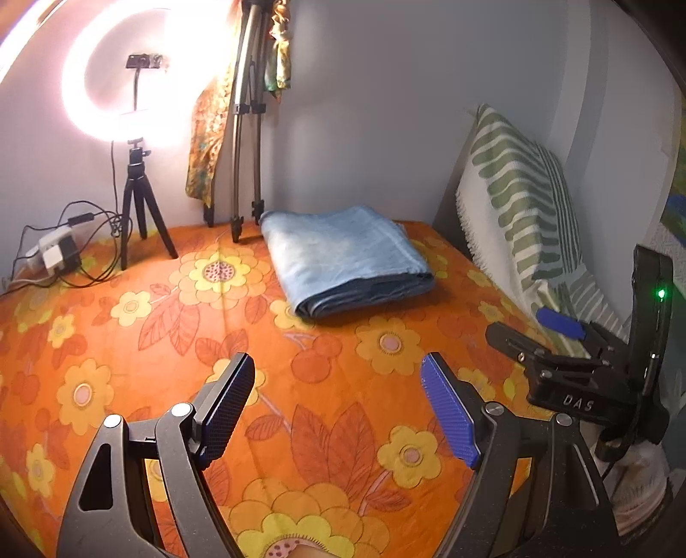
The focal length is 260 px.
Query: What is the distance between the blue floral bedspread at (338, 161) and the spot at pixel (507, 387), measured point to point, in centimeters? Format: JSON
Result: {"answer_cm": null}
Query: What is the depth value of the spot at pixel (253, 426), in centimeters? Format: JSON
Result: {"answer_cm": 23.0}
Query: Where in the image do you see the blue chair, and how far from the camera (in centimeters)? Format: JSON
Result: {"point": null, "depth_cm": null}
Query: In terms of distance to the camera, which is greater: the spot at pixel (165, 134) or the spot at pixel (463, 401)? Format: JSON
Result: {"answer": "spot at pixel (165, 134)"}
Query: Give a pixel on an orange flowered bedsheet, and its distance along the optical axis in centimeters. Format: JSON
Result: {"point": [129, 344], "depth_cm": 25.8}
